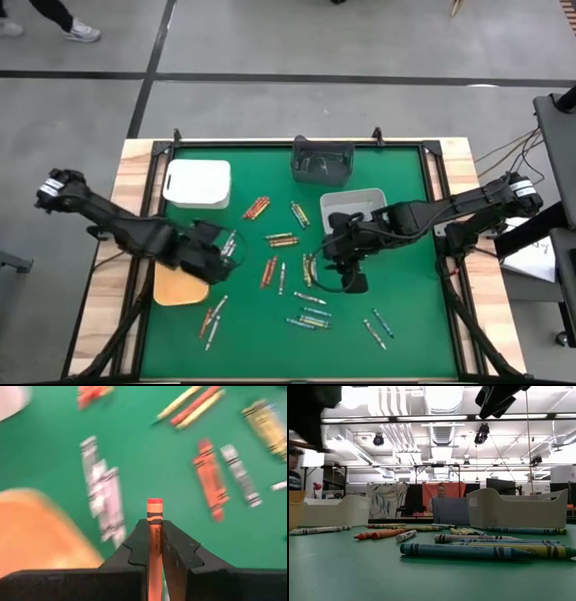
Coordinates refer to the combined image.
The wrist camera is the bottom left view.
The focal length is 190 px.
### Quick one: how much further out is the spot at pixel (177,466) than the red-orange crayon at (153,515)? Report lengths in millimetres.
161 millimetres

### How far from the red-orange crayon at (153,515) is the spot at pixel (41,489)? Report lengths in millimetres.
183 millimetres

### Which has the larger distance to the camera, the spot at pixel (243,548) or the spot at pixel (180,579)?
the spot at pixel (243,548)

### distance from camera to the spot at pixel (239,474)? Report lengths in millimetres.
276 millimetres

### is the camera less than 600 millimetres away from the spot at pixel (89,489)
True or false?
true

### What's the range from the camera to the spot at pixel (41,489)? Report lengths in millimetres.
228 millimetres

